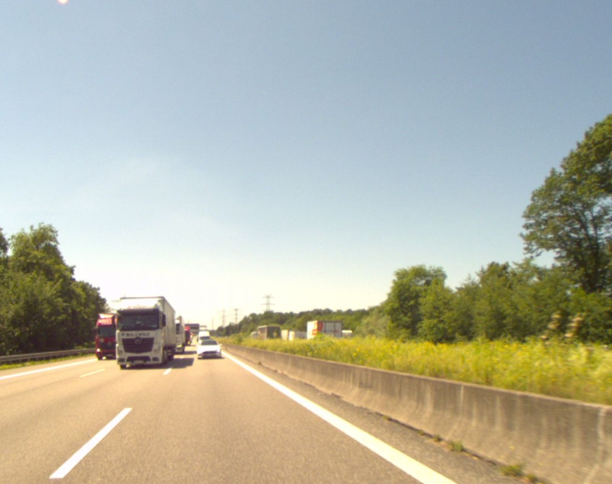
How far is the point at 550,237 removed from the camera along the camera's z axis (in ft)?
249

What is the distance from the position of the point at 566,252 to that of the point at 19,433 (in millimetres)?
86770

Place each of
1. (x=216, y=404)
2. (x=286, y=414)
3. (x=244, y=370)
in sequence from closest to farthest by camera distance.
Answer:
(x=286, y=414) → (x=216, y=404) → (x=244, y=370)

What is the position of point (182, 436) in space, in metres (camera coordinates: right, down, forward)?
(-2.08, 3.23, 8.24)

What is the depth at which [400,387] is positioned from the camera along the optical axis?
361 inches

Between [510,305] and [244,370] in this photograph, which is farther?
[510,305]

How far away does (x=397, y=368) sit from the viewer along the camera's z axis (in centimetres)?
1019

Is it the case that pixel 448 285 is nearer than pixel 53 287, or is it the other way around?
pixel 53 287

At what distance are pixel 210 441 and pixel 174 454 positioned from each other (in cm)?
98

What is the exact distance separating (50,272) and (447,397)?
218ft

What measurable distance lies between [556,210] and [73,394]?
7777cm

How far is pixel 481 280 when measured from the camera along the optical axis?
62531 mm

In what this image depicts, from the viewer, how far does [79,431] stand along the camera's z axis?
28.6 feet

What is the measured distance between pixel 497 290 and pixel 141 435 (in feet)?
167

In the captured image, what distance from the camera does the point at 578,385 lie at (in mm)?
6248

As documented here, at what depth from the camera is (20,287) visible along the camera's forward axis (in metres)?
53.4

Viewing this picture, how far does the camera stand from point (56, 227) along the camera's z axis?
67356 millimetres

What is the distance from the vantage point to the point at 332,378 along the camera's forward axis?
13530 mm

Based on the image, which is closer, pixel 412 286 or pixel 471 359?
pixel 471 359

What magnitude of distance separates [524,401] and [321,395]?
7.63 meters

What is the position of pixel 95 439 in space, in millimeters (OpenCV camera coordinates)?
(-3486, 3222, 7871)

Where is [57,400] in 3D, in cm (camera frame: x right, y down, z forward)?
(-687, 428, 1310)

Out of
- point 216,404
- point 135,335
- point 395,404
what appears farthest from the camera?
point 135,335
